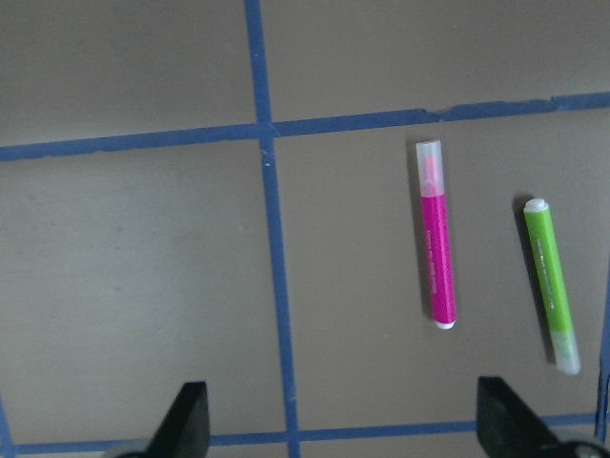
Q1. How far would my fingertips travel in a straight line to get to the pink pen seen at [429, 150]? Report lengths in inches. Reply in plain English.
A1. The pink pen seen at [429, 150] is located 7.2 in from the end effector's fingertips.

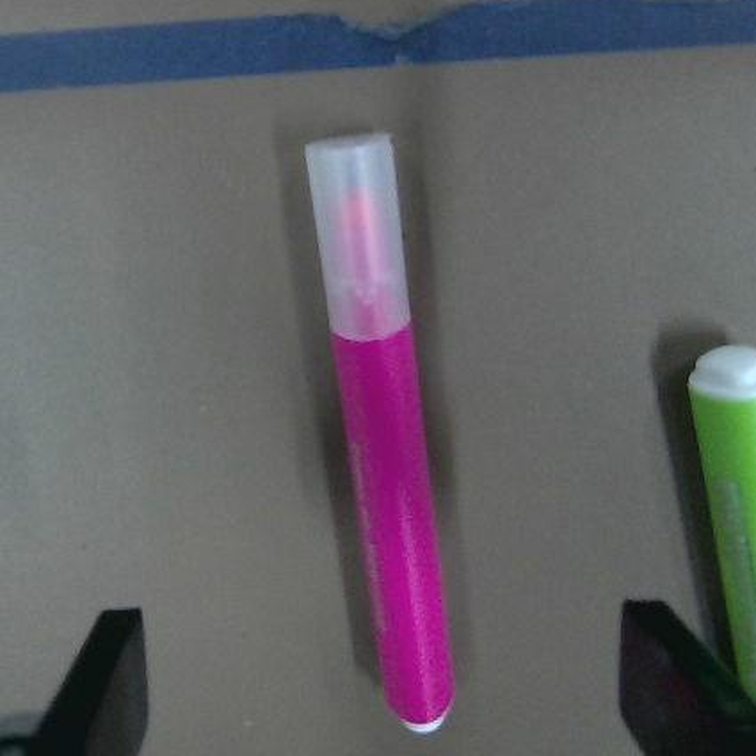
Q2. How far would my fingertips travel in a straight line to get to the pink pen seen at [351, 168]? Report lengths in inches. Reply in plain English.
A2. The pink pen seen at [351, 168] is located 3.4 in from the end effector's fingertips.

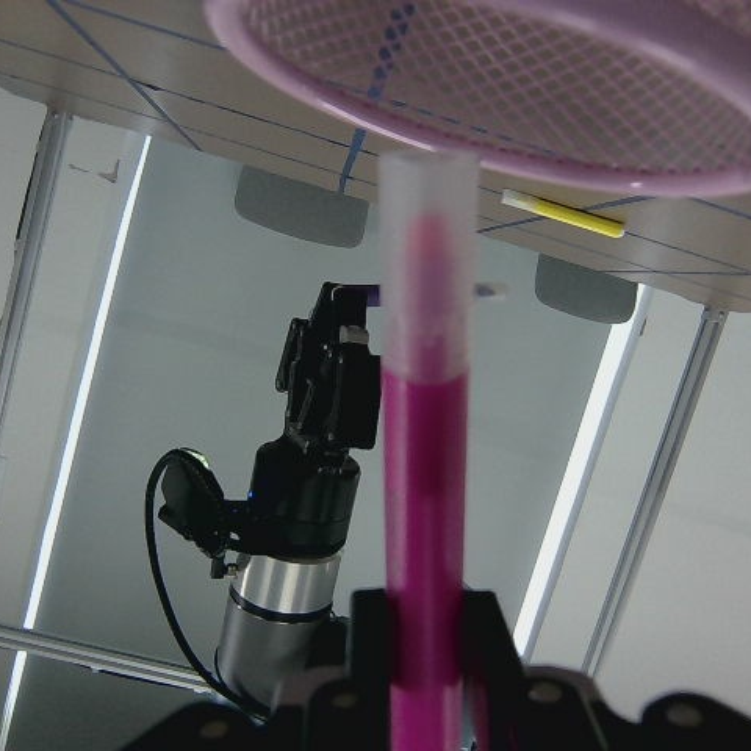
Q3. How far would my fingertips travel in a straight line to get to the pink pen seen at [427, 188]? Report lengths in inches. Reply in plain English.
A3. The pink pen seen at [427, 188] is located 3.8 in from the end effector's fingertips.

